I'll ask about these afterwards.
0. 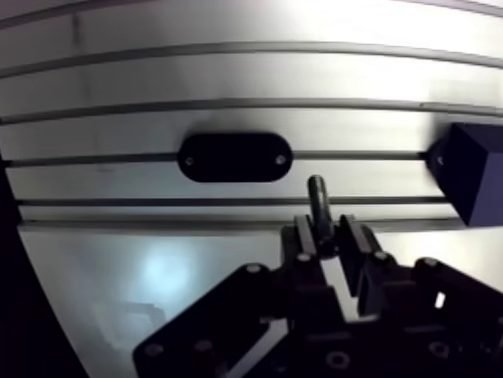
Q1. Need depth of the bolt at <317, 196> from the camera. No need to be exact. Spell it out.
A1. nineteen centimetres

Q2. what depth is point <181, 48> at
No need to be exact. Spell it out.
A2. thirty-one centimetres

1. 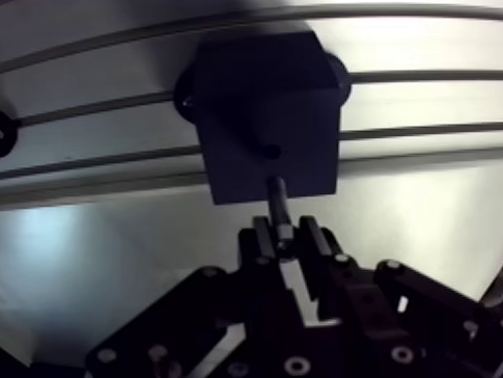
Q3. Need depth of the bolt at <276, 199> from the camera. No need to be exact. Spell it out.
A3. nineteen centimetres

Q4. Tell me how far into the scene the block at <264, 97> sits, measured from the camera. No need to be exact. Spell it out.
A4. nineteen centimetres

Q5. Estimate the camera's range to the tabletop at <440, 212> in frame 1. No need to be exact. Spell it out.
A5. thirty-five centimetres

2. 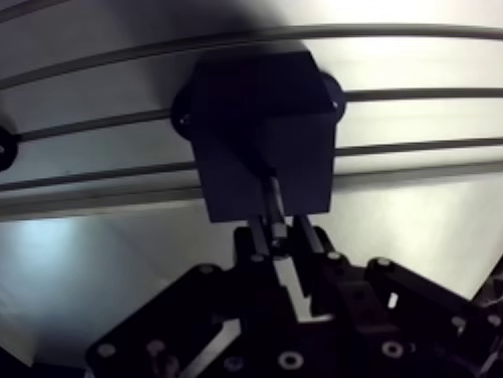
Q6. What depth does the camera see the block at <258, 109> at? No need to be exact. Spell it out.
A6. nineteen centimetres

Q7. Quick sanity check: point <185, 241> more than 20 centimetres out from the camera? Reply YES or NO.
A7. YES

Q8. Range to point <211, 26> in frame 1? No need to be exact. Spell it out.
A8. twenty-three centimetres

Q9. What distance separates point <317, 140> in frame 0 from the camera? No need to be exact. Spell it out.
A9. thirty-four centimetres

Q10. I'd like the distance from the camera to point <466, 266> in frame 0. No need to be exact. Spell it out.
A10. forty-one centimetres

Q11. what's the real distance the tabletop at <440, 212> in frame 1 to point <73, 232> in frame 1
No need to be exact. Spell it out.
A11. thirty-five centimetres

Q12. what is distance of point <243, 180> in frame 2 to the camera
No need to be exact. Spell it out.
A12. twenty-one centimetres

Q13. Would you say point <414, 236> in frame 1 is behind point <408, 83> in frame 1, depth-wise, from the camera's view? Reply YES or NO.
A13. YES

